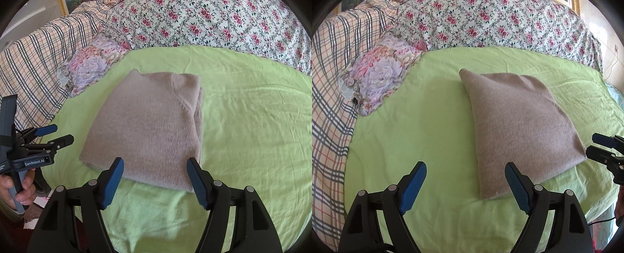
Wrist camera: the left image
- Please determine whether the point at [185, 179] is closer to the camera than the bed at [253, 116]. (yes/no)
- Yes.
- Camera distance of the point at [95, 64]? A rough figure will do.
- Approximately 51 centimeters.
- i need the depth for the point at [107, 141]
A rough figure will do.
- The camera is 21 centimeters from the point at [107, 141].
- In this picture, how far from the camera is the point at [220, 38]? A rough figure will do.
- I'd say 34 centimeters.
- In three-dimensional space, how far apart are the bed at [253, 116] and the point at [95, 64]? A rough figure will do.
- The distance is about 69 centimeters.
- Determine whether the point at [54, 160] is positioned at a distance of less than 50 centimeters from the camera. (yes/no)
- Yes.
